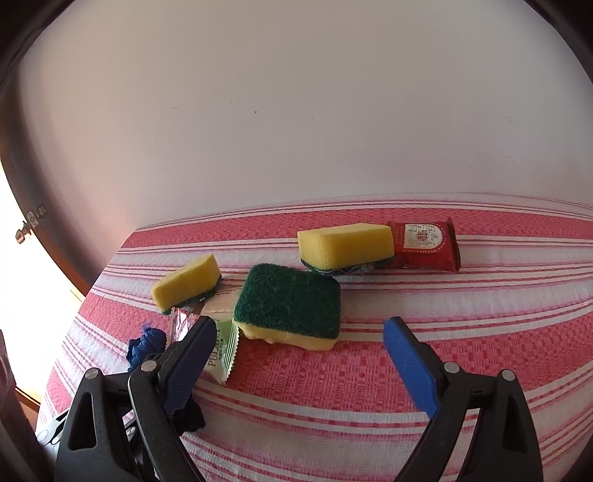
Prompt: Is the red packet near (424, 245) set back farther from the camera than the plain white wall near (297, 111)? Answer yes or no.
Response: no

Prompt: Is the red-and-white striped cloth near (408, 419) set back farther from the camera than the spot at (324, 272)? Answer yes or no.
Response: no

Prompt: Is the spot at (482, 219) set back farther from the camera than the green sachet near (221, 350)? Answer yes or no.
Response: yes

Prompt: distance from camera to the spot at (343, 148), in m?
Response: 0.25 meters

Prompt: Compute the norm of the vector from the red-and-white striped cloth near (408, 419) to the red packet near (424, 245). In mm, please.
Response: 135 millimeters

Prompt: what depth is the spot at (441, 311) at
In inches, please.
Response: 6 inches

